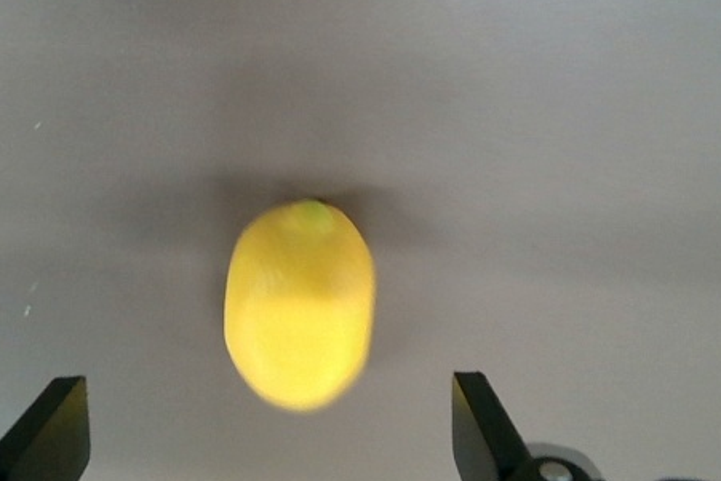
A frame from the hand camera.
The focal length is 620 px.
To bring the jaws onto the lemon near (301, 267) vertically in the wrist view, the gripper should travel 12 millimetres up.
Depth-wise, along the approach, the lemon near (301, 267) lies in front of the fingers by 68 millimetres.
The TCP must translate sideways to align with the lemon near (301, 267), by 8 millimetres right.
